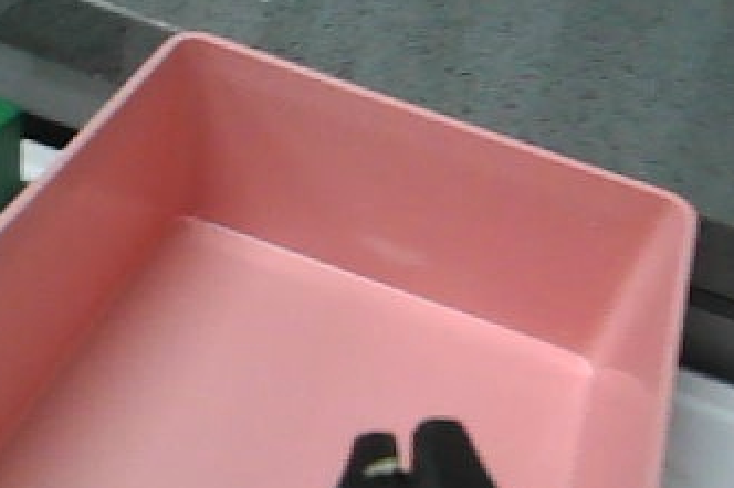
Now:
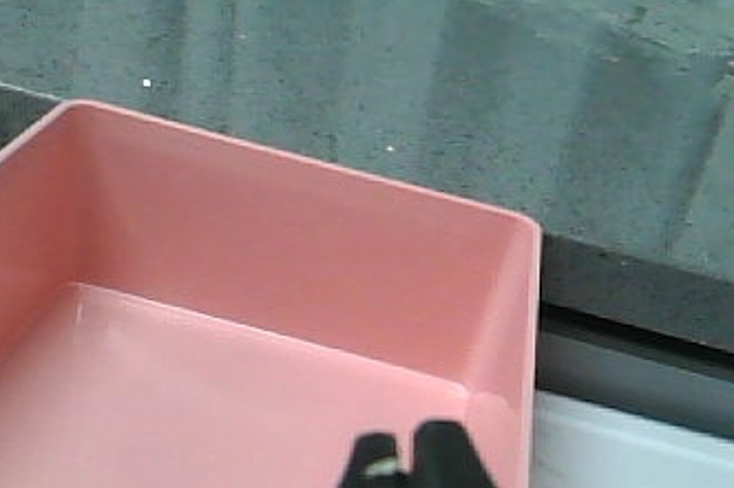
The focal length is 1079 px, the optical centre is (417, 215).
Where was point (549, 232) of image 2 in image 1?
[706, 216]
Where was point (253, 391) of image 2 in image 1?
[362, 363]
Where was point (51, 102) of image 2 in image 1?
[161, 33]
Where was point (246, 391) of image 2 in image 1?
[355, 363]
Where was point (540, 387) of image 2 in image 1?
[686, 366]
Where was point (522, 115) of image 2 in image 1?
[693, 29]
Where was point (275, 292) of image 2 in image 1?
[393, 248]
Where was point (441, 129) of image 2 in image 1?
[594, 53]
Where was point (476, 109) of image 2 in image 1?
[639, 20]
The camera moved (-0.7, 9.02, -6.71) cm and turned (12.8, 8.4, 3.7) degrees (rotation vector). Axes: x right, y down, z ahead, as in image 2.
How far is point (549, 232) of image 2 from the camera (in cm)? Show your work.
In image 1: (706, 216)
Lens distortion: small
Corrected for the turn = (706, 216) rotated by (-12.8, -8.4, -3.7) degrees = (553, 444)
Shift in y = 444 - 232 = 212 px
Pixels from centre = 444 - 215 = 229 px
Depth = (focal length · move down - pixels from centre · move ahead) / shift = (1079 · 9.02 - 229 · (-6.71)) / 212 = (9732.58 - (-1536.59)) / 212 = 11269.17 / 212 = 53.2 cm
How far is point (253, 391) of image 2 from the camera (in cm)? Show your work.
In image 1: (362, 363)
Lens distortion: small
Corrected for the turn = (362, 363) rotated by (-12.8, -8.4, -3.7) degrees = (211, 635)
Shift in y = 635 - 391 = 244 px
Pixels from centre = 635 - 215 = 420 px
Depth = (focal length · move down - pixels from centre · move ahead) / shift = (1079 · 9.02 - 420 · (-6.71)) / 244 = (9732.58 - (-2818.2)) / 244 = 12550.78 / 244 = 51.4 cm
